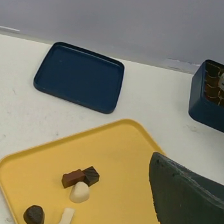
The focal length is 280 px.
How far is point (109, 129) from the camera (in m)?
0.559
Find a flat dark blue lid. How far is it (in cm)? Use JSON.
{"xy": [80, 76], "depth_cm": 64.7}
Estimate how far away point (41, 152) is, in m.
0.489
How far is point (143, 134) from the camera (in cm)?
56.6
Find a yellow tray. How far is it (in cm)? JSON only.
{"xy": [123, 160], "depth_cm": 51.8}
